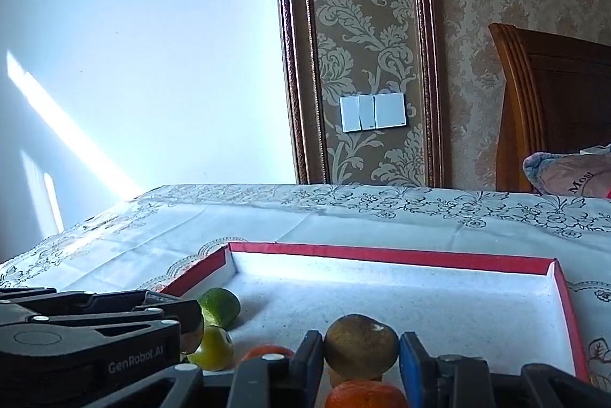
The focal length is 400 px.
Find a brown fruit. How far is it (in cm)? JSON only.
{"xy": [361, 347], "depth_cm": 13.7}
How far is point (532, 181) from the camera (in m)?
1.08
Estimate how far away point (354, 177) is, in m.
1.04
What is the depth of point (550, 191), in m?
0.97
